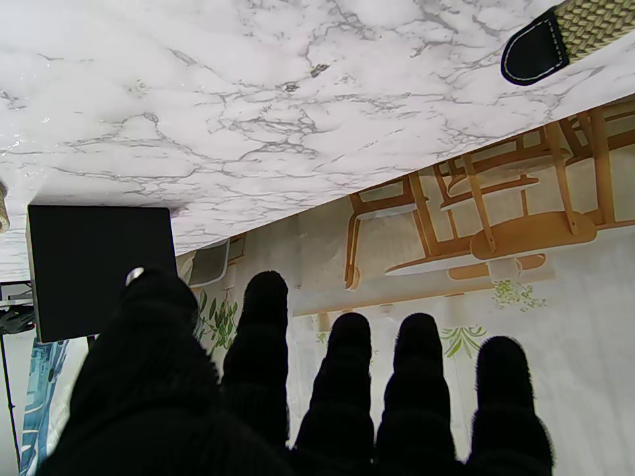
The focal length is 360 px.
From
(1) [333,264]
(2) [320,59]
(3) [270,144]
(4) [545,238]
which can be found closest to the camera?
(2) [320,59]

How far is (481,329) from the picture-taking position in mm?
573

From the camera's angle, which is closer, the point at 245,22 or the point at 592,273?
the point at 245,22

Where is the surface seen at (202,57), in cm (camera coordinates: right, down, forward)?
(-6.4, -10.1, 20.8)

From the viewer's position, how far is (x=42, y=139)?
266mm

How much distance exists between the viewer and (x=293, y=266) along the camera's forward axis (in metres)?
0.792

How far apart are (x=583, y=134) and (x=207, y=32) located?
0.589 metres

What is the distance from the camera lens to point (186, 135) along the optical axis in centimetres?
29.4

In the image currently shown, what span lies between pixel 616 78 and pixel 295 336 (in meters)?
0.649

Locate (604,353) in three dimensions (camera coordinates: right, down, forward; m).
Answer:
(0.407, 0.163, 0.488)

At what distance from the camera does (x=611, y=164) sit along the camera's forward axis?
526 millimetres

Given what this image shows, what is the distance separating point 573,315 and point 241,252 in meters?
0.704

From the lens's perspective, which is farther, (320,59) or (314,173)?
(314,173)

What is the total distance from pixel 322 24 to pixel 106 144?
195 mm

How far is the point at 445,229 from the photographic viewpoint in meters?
0.634

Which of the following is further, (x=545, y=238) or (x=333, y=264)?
(x=333, y=264)

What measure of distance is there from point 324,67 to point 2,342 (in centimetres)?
358.4

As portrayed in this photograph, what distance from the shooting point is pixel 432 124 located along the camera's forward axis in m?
0.347

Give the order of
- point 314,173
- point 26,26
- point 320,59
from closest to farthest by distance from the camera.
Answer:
1. point 26,26
2. point 320,59
3. point 314,173

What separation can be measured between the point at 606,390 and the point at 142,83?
64.7cm

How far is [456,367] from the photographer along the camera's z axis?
0.584 meters

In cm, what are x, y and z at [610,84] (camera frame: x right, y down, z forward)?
(26.2, -13.7, 31.7)

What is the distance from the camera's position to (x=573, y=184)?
546 mm
